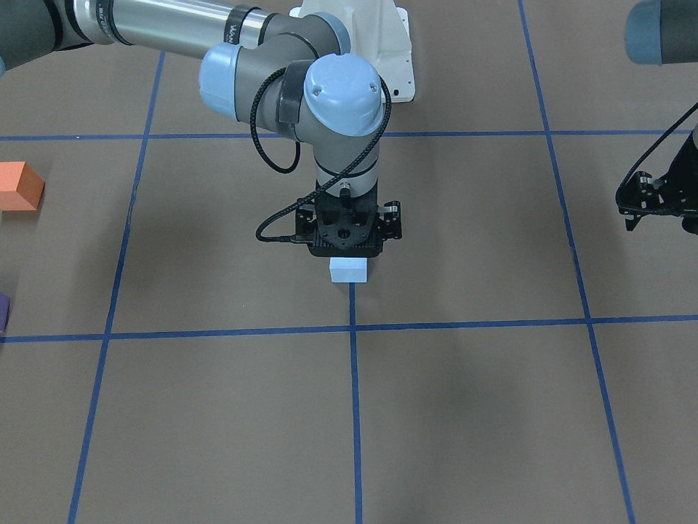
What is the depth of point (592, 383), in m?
0.814
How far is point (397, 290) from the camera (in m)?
0.867
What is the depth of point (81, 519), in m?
0.703
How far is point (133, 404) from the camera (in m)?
0.769
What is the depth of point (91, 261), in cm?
85.9
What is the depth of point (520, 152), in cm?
100.5
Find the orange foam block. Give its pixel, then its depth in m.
(10, 185), 0.843 m
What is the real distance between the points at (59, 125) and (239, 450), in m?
0.719
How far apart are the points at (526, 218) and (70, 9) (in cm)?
76.9
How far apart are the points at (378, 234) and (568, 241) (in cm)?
40.4
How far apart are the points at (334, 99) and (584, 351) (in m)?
0.609
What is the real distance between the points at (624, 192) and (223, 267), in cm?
63.7
